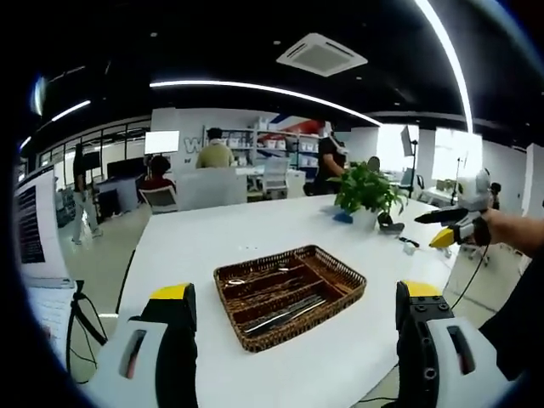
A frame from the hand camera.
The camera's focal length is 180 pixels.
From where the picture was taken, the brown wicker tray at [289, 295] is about 15.2 inches away.
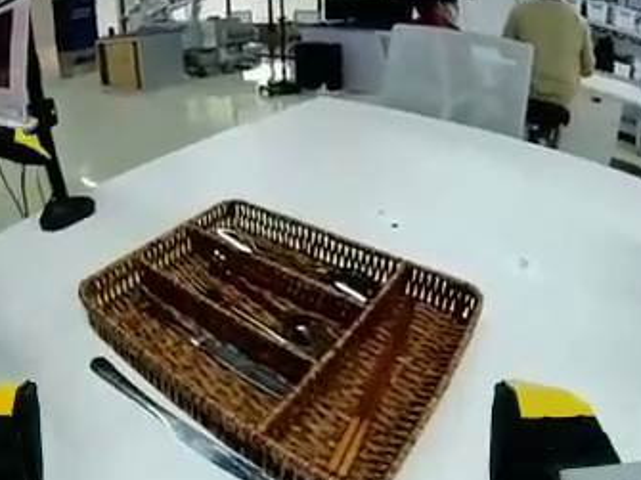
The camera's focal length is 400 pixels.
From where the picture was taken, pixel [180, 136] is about 126.2 inches away.
